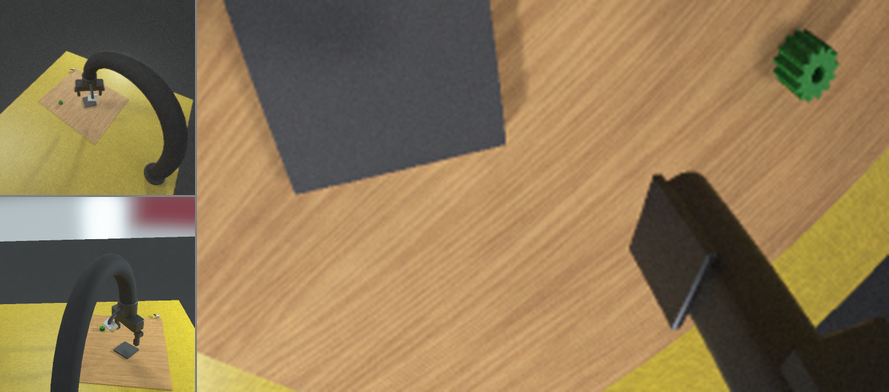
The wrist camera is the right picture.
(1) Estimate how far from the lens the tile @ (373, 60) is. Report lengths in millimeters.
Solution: That's 159 millimeters.
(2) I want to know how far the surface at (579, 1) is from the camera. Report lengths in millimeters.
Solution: I'd estimate 178 millimeters.
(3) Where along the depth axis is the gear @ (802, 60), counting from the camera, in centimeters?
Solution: I'd say 21.4 centimeters.
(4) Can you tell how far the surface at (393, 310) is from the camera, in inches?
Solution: 9.6 inches or so.
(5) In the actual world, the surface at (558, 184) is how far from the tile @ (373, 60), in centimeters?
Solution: Estimated: 9.3 centimeters.
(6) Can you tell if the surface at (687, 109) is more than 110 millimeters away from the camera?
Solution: yes
